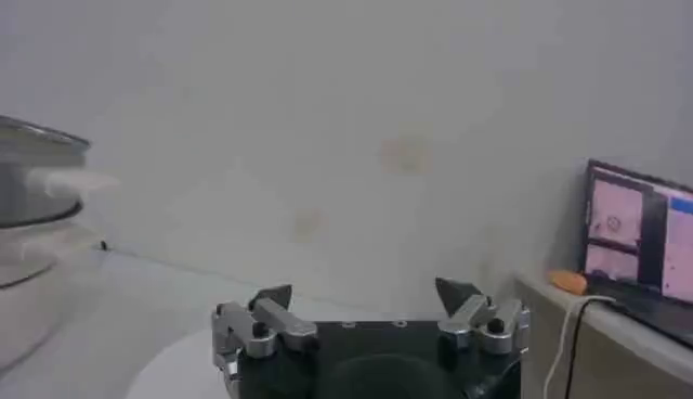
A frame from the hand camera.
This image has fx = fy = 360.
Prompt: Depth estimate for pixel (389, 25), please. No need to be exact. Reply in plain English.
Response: Estimated at 27 inches.

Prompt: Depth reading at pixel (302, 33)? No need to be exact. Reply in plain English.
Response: About 26 inches from the camera.

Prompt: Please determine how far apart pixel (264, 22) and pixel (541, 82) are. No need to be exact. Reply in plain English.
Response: They're about 22 inches apart.

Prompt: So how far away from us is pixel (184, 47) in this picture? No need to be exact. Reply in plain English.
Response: It's about 26 inches away.

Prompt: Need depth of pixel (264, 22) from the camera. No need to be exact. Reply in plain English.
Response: Roughly 26 inches from the viewpoint.

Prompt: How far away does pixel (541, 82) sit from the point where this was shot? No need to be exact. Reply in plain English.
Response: 28 inches.

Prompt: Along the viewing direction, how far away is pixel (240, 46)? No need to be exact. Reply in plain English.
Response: 26 inches.

